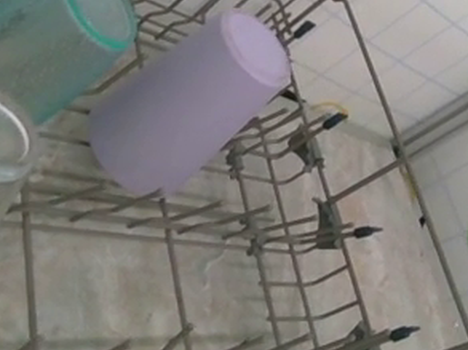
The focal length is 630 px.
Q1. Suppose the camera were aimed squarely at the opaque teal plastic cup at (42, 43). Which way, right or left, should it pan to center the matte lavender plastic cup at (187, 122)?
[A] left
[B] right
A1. B

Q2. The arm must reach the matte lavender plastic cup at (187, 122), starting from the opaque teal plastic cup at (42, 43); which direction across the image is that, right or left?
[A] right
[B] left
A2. A

